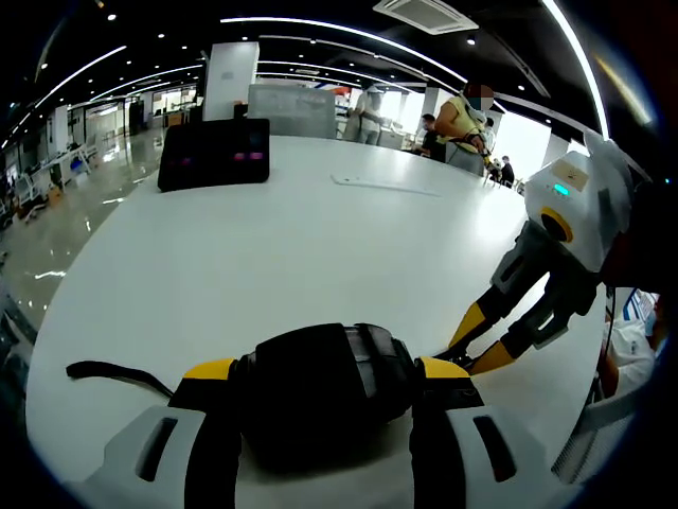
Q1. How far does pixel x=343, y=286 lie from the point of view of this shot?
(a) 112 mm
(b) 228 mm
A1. (b)

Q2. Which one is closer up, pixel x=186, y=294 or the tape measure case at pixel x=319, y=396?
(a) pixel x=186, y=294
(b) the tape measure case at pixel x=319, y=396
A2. (b)

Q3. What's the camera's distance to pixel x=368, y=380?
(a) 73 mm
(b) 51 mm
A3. (a)

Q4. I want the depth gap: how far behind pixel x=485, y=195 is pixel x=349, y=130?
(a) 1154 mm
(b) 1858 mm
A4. (b)

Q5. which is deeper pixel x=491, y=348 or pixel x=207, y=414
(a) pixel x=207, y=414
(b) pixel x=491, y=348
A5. (b)

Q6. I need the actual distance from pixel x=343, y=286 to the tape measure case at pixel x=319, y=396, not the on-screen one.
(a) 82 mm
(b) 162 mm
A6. (b)

